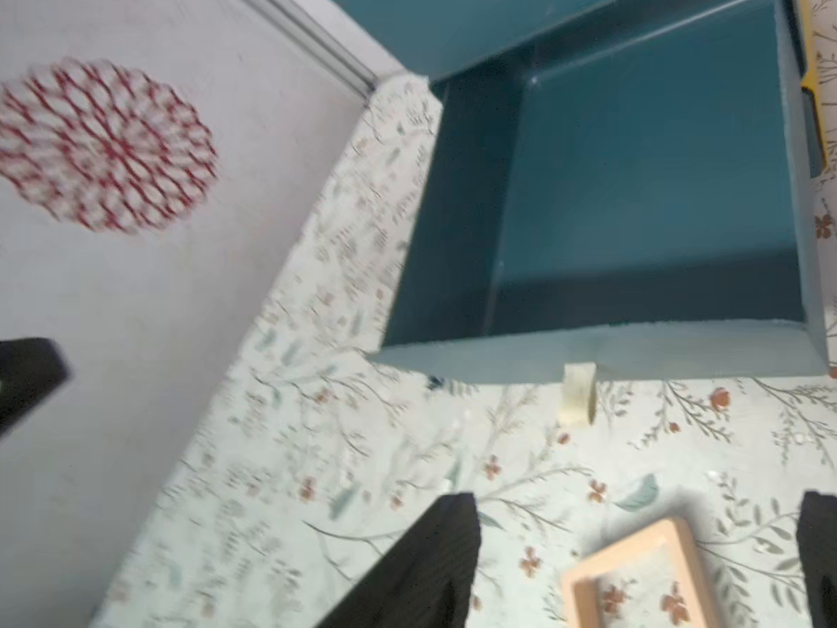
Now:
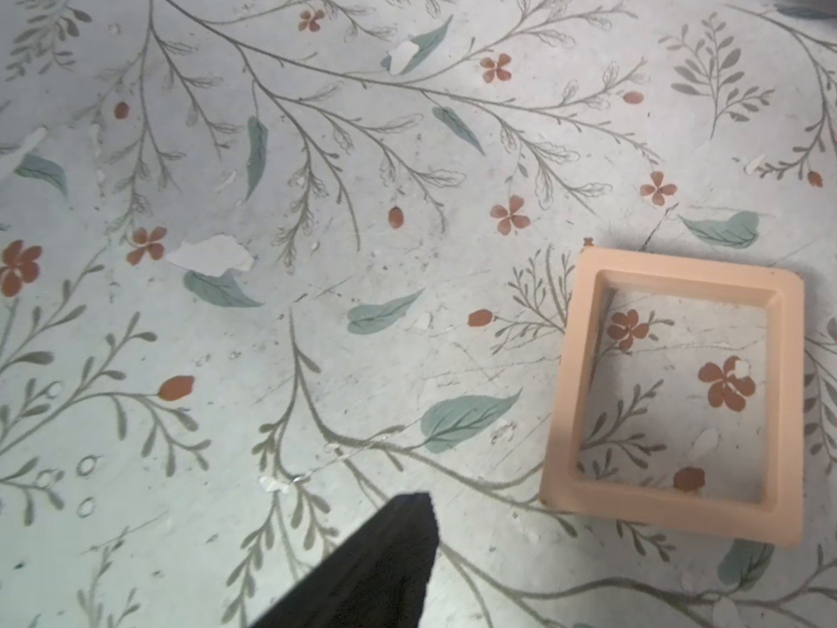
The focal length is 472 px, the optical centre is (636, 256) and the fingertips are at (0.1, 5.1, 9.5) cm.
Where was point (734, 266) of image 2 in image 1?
[650, 525]
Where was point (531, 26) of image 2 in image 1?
[500, 427]
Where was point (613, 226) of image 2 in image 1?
[582, 533]
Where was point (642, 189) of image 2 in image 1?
[588, 497]
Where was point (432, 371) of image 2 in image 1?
out of view
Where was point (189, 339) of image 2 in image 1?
out of view
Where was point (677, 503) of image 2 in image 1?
out of view
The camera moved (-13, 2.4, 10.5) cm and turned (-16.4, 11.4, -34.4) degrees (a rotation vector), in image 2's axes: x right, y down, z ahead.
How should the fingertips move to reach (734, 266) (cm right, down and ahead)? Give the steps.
Match in image 1: (650, 525)
Lens distortion: small
Without the rotation = (650, 525) rotated by (16.4, -11.4, 34.4) degrees = (456, 319)
Shift in x = 456 - 734 = -278 px
Pixels from centre = 456 - 636 = -180 px
Depth = (focal length * move right - pixels from centre * move ahead) / shift = (472 * (-13) - (-180) * 10.5) / (-278) = (-6136 - (-1890)) / (-278) = -4246 / (-278) = 15.3 cm
Right of the camera = (x - centre x) * depth / focal length = (734 - 636) * 15.3 / 472 = 3.2 cm
Down from the camera = (y - centre y) * depth / focal length = (266 - 256) * 15.3 / 472 = 0.3 cm
Offset = (right, down, depth) - fingertips = (3.2, 0.3, 15.3) - (0.1, 5.1, 9.5) = (3.1, -4.8, 5.8) cm
If I closed now, would that point be between the fingertips? no
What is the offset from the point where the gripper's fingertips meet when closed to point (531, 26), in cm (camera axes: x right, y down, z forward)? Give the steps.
Match in image 1: (500, 427)
Lens distortion: small
Without the rotation = (500, 427) rotated by (16.4, -11.4, 34.4) degrees = (363, 162)
Shift in x = 363 - 531 = -168 px
Pixels from centre = 363 - 636 = -273 px
Depth = (focal length * move right - pixels from centre * move ahead) / shift = (472 * (-13) - (-273) * 10.5) / (-168) = (-6136 - (-2866.5)) / (-168) = -3269.5 / (-168) = 19.5 cm
Right of the camera ≈ -4.3 cm
Down from the camera ≈ -8.9 cm
Offset = (right, down, depth) - fingertips = (-4.3, -8.9, 19.5) - (0.1, 5.1, 9.5) = (-4.4, -14.0, 10.0) cm
If I closed now, would that point be between the fingertips? no
